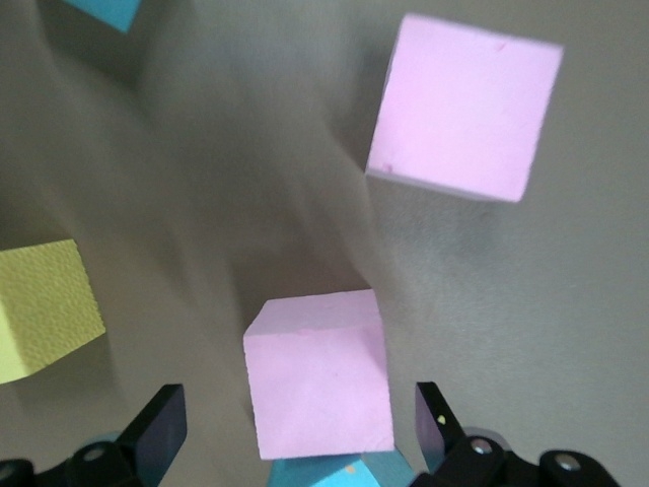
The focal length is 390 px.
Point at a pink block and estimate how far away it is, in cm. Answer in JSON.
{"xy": [318, 373], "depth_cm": 16.7}
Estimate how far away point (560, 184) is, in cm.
20.9
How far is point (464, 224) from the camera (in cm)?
21.5
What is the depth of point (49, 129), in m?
0.22
